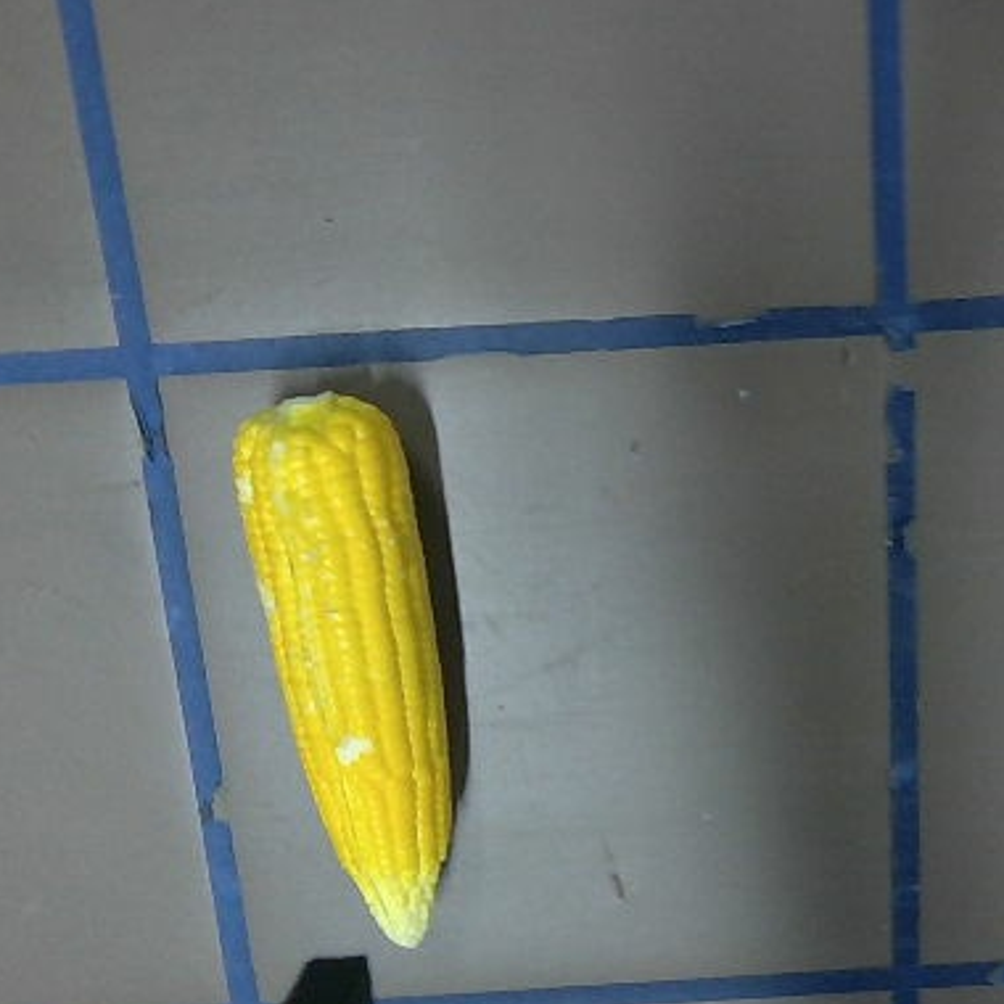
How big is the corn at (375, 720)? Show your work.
Physical span: about 17.0 cm
Opposite edges: (303, 399), (423, 933)
Apparent span = sqrt((423 - 303)^2 + (933 - 399)^2) = 547 px
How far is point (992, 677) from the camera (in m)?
0.39
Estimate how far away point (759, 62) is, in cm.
33.7
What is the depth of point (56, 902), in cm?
40.3
